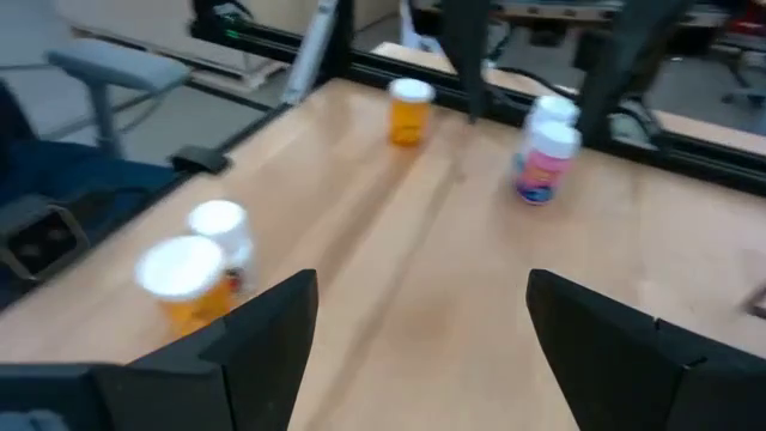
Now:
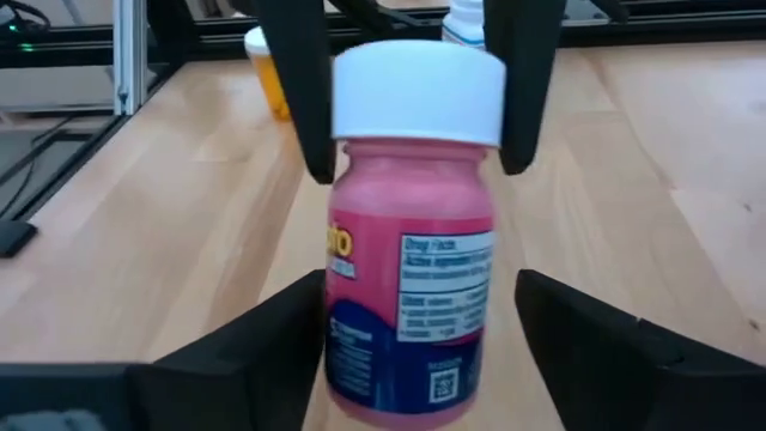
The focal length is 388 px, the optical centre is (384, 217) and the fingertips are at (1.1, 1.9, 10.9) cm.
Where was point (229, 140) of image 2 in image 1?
[353, 146]
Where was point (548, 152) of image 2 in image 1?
[571, 226]
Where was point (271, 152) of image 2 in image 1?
[381, 163]
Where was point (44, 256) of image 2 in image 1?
[233, 182]
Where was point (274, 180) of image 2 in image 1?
[379, 182]
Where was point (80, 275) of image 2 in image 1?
[253, 200]
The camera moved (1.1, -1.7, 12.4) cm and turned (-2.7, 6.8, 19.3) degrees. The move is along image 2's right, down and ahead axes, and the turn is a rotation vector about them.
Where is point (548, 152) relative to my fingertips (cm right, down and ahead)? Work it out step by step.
In image 1: (571, 226)
Lens distortion: small
Corrected for the turn = (571, 226) rotated by (2.7, -6.8, -19.3) degrees = (508, 156)
Shift in x = 508 - 548 = -40 px
Pixels from centre = 508 - 384 = 124 px
Depth = (focal length * move right - pixels from centre * move ahead) / shift = (388 * 1.1 - 124 * 12.4) / (-40) = (426.8 - 1537.6) / (-40) = -1110.8 / (-40) = 27.8 cm
Right of the camera = (x - centre x) * depth / focal length = (548 - 384) * 27.8 / 388 = 11.8 cm
Down from the camera = (y - centre y) * depth / focal length = (152 - 217) * 27.8 / 388 = -4.7 cm
From the fingertips = (right, down, depth) - fingertips = (11.8, -4.7, 27.8) - (1.1, 1.9, 10.9) = (10.7, -6.6, 16.9) cm
Between the fingers? no
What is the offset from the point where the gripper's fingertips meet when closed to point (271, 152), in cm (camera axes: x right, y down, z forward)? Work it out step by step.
In image 1: (381, 163)
Lens distortion: small
Corrected for the turn = (381, 163) rotated by (2.7, -6.8, -19.3) degrees = (314, 156)
Shift in x = 314 - 271 = 43 px
Pixels from centre = 314 - 384 = -70 px
Depth = (focal length * move right - pixels from centre * move ahead) / shift = (388 * 1.1 - (-70) * 12.4) / 43 = (426.8 - (-868)) / 43 = 1294.8 / 43 = 30.1 cm
Right of the camera = (x - centre x) * depth / focal length = (271 - 384) * 30.1 / 388 = -8.8 cm
Down from the camera = (y - centre y) * depth / focal length = (152 - 217) * 30.1 / 388 = -5.0 cm
From the fingertips = (right, down, depth) - fingertips = (-8.8, -5.0, 30.1) - (1.1, 1.9, 10.9) = (-9.9, -6.9, 19.2) cm
Between the fingers? no
